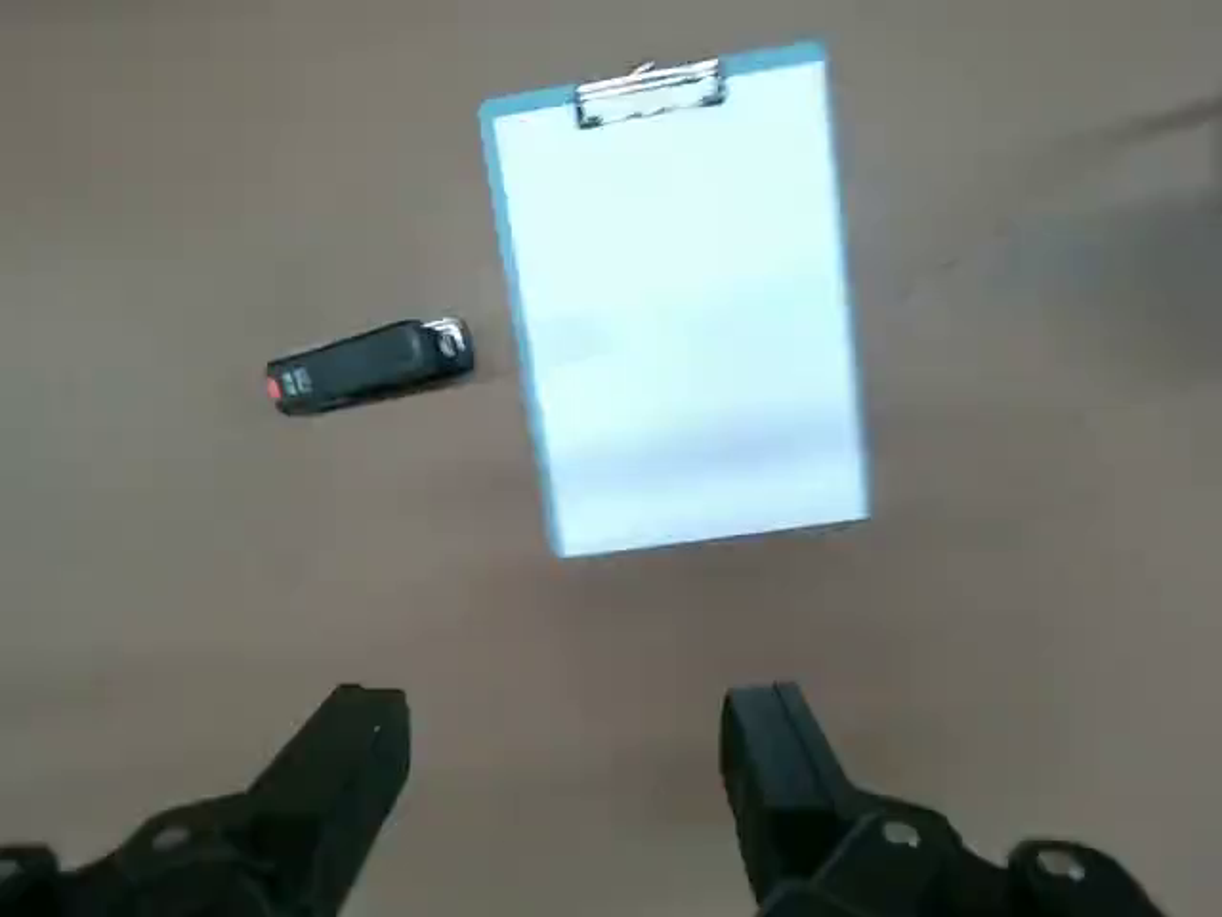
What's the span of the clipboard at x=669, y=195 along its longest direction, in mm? ~311 mm.
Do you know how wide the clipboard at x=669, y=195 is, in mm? ~220 mm.
